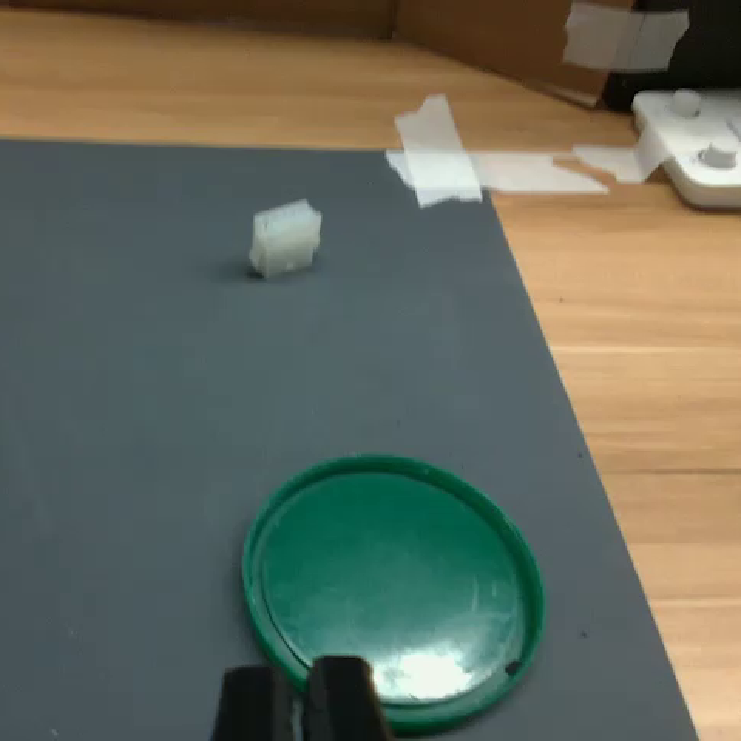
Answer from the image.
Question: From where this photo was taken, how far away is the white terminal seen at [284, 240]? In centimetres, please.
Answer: 36.5

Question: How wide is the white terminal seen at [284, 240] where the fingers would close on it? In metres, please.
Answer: 0.029

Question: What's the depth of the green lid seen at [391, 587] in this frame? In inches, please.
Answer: 10.8

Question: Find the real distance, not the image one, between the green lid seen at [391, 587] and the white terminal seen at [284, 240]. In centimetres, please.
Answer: 14.8

